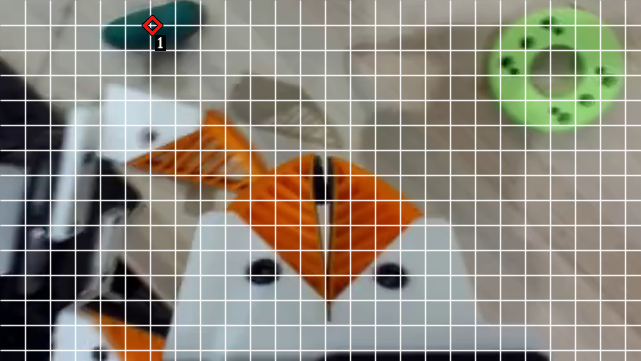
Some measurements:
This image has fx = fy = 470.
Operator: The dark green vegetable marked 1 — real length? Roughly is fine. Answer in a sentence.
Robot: Lengthwise, the dark green vegetable marked 1 comes in at around 9 cm.
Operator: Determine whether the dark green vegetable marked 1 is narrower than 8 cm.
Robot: yep
